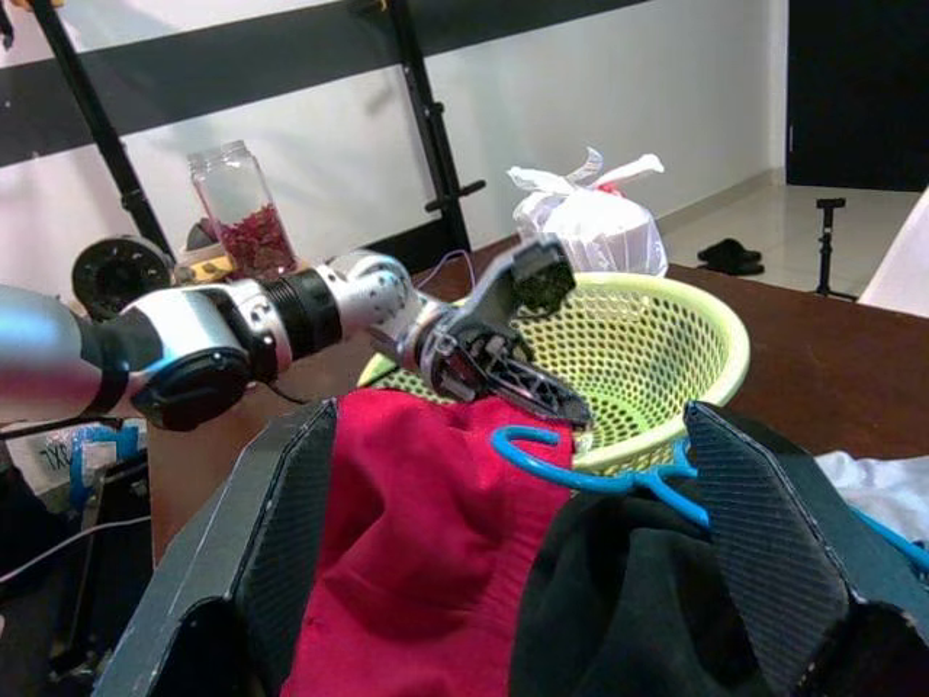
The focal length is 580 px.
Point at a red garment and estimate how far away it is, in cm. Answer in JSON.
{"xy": [433, 530], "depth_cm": 29.9}
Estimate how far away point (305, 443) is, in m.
0.09
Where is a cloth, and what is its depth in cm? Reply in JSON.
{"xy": [627, 610], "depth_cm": 18.0}
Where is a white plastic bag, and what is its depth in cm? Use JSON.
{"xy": [607, 233], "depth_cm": 67.7}
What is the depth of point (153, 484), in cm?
60.6
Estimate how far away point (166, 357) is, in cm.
31.0
